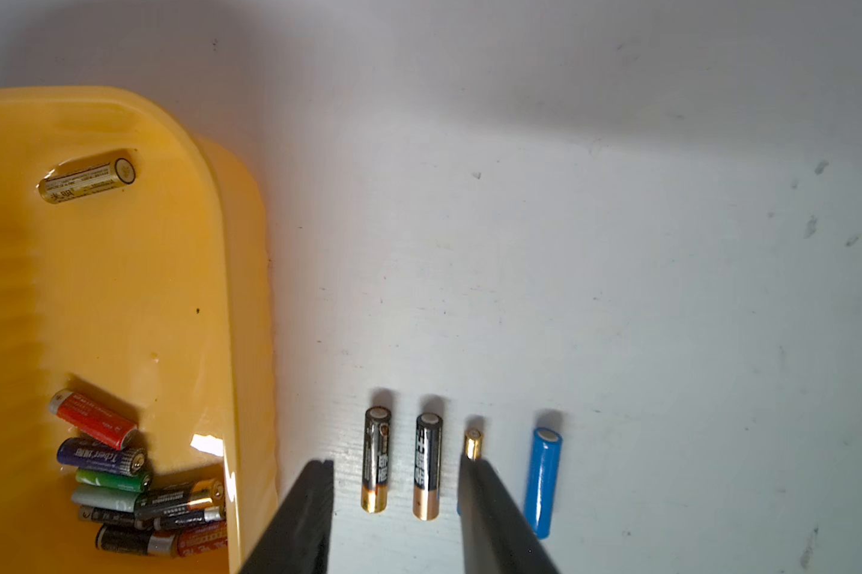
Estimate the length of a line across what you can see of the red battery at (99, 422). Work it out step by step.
Actual span: about 4.9 cm
Opposite edges: (53, 397), (129, 439)
Span in pixels = sqrt((129 - 53)^2 + (439 - 397)^2) = 87 px
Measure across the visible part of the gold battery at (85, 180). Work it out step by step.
Actual span: about 5.1 cm
Opposite edges: (39, 193), (134, 168)
Span in pixels = sqrt((134 - 39)^2 + (193 - 168)^2) = 98 px
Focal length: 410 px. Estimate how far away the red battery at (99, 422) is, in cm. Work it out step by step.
Depth = focal length * actual span / span in pixels = 410 * 4.9 / 87 = 23.1 cm
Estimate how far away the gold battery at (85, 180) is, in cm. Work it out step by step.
Depth = focal length * actual span / span in pixels = 410 * 5.1 / 98 = 21.3 cm
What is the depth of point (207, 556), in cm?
22.8
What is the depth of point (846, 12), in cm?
17.1
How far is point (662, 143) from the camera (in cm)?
18.5
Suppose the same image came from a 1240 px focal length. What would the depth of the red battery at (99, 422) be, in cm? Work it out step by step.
Depth = focal length * actual span / span in pixels = 1240 * 4.9 / 87 = 69.8 cm
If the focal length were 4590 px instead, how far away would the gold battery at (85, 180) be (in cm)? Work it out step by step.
Depth = focal length * actual span / span in pixels = 4590 * 5.1 / 98 = 238.9 cm
